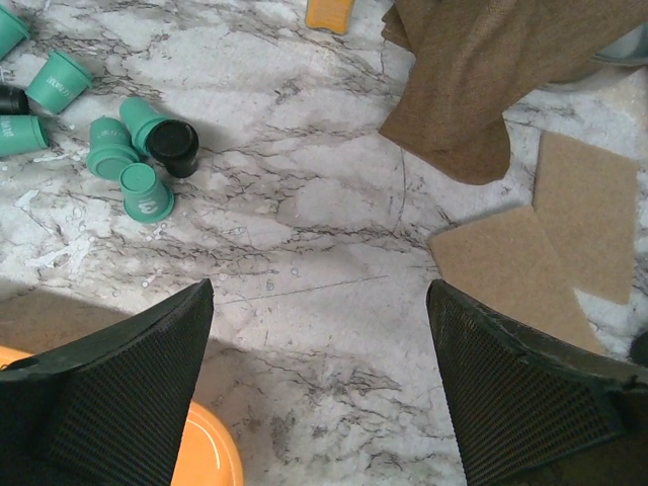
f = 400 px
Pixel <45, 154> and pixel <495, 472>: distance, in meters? 0.365 m
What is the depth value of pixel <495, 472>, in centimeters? 9.1 cm
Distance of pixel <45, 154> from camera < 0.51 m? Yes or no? Yes
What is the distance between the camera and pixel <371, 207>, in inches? 13.4 in
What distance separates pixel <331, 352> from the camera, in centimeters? 29.9 cm
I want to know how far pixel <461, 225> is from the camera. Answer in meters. 0.347 m
